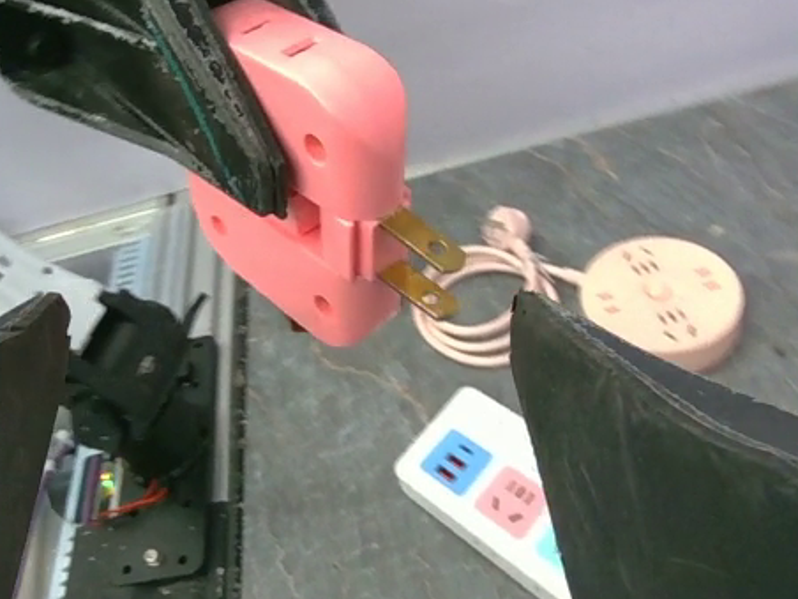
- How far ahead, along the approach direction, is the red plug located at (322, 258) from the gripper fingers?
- about 0.2 inches
